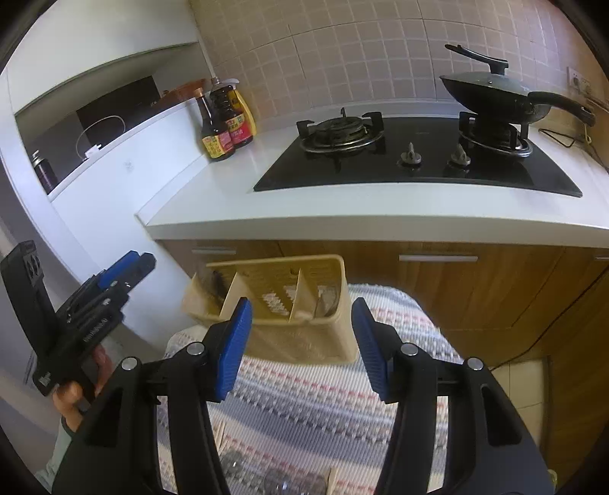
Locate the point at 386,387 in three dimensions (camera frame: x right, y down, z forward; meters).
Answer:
(0.026, 0.045, 0.062)

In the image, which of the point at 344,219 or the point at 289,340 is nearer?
the point at 289,340

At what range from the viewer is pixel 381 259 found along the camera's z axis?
1.272 ft

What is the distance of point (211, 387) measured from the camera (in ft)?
0.20

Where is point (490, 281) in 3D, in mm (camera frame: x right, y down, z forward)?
(369, 64, 351)

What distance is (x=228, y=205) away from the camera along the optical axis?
0.46m

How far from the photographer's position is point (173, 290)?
650mm

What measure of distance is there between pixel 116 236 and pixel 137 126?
1.040 ft

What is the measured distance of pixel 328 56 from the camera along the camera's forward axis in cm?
59.2

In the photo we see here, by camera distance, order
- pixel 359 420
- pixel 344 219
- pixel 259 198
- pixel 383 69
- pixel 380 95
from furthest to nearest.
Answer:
1. pixel 380 95
2. pixel 383 69
3. pixel 259 198
4. pixel 344 219
5. pixel 359 420

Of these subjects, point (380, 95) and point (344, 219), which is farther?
point (380, 95)

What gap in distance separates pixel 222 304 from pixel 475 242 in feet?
1.29

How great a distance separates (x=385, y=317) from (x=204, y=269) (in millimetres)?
254

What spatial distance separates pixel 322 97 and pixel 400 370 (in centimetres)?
87.6

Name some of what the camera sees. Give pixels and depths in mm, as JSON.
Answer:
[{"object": "striped cloth", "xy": [305, 396], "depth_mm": 267}, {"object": "white desk", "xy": [362, 217], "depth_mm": 328}]

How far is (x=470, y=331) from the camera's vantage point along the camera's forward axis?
0.48m

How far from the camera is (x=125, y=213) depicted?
19.11 inches

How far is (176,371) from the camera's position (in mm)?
63
